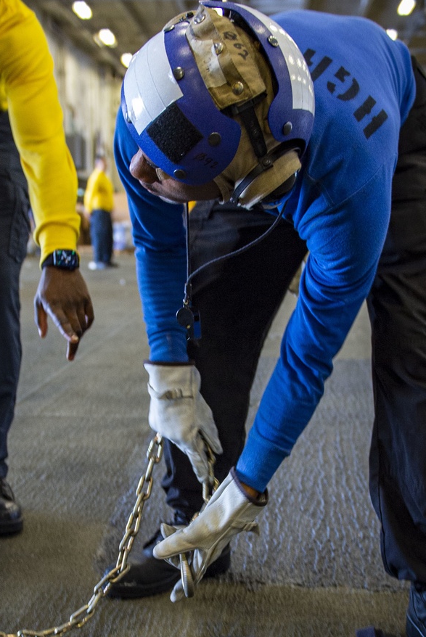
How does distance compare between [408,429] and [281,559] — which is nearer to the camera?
[408,429]

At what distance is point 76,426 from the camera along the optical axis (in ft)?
11.1

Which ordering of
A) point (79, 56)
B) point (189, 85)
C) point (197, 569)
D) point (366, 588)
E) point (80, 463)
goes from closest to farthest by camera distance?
point (189, 85) < point (197, 569) < point (366, 588) < point (80, 463) < point (79, 56)

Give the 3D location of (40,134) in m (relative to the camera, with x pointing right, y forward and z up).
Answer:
(-0.51, 2.11, 0.54)

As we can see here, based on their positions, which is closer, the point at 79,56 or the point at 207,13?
the point at 207,13

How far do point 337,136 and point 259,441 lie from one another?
1.95 feet

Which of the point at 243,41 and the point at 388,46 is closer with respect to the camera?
the point at 243,41

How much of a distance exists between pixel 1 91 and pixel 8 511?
4.26 feet

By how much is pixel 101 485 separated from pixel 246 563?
78 cm

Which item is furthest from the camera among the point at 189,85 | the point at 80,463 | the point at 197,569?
the point at 80,463

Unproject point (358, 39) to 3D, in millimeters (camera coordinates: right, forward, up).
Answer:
(297, 1539, 572)

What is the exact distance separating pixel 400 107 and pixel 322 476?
1.53 meters

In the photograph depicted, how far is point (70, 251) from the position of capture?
2.05 meters

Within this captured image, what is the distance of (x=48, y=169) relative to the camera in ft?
6.90

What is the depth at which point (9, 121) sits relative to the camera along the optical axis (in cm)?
231

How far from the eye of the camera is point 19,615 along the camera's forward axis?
5.63 ft

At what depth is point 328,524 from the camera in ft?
7.62

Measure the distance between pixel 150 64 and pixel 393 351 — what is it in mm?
823

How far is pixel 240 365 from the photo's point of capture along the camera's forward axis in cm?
186

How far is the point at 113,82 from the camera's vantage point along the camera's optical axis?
25.7 metres

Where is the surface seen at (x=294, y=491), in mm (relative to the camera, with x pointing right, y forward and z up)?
(289, 2606, -621)

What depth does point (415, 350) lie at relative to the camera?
162 cm

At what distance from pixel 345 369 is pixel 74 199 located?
3.03 metres
